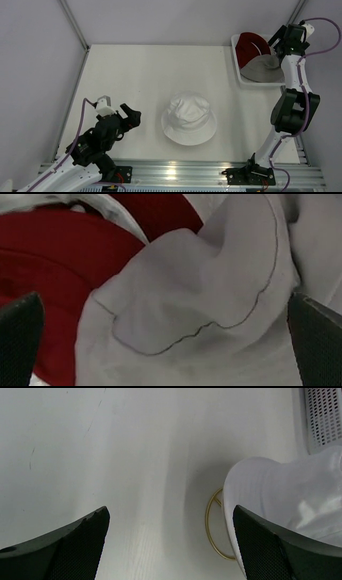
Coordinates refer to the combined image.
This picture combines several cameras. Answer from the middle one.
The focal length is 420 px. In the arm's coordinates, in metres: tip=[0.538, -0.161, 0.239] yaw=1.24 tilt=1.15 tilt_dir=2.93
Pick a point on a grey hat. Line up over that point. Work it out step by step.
Grey hat: pixel (192, 326)
Spot straight below the gripper: (211, 321)
Gap right in the image: about -0.012 m
Gap up in the image: about -0.002 m
Image right, in the arm's axes = (cos(yaw), sin(yaw)) = (cos(1.24), sin(1.24)) = (0.325, 0.946)
Image up, in the arm's axes = (-sin(yaw), cos(yaw)) = (-0.946, 0.325)
Move = gap right * image right + gap up * image up = -0.012 * (0.325, 0.946) + (-0.002) * (-0.946, 0.325) = (-0.002, -0.012) m
New position = tip + move = (0.538, -0.161) + (-0.002, -0.012) = (0.536, -0.173) m
Distance to move = sqrt((-0.002)^2 + (-0.012)^2) = 0.012 m
Lined up already (within 0.02 m)? 0.012 < 0.02, so yes
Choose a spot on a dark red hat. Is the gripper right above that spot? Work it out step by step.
Dark red hat: pixel (38, 243)
Spot straight below the gripper: (211, 321)
Gap right in the image: about -0.141 m
Gap up in the image: about 0.067 m
Image right, in the arm's axes = (cos(yaw), sin(yaw)) = (cos(1.24), sin(1.24)) = (0.325, 0.946)
Image up, in the arm's axes = (-sin(yaw), cos(yaw)) = (-0.946, 0.325)
Move = gap right * image right + gap up * image up = -0.141 * (0.325, 0.946) + 0.067 * (-0.946, 0.325) = (-0.109, -0.112) m
New position = tip + move = (0.538, -0.161) + (-0.109, -0.112) = (0.429, -0.273) m
Distance to move = sqrt((-0.109)^2 + (-0.112)^2) = 0.156 m
Lined up (within 0.02 m)? 0.156 >= 0.02, so no
